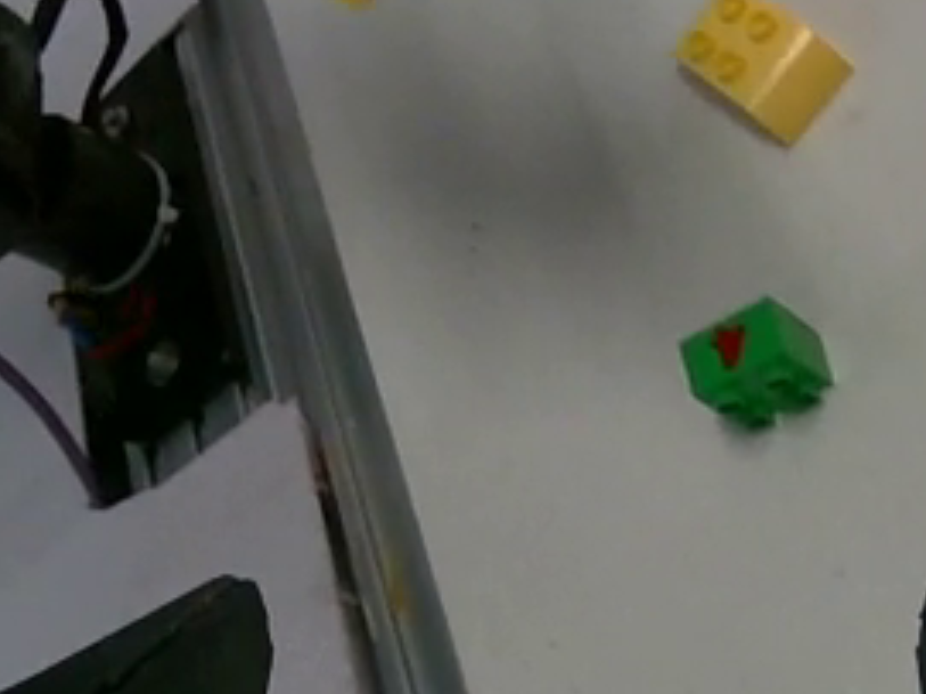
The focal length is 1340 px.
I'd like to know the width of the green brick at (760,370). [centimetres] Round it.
roughly 4 cm
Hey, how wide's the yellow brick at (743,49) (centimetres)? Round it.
roughly 3 cm
